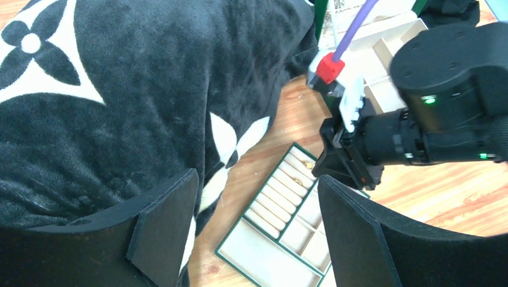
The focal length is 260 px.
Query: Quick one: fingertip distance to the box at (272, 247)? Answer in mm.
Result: 291
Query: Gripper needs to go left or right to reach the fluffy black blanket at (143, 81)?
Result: left
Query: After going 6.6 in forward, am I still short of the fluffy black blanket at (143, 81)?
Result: no
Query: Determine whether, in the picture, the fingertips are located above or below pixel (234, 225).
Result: above
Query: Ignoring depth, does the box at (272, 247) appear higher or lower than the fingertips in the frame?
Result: lower
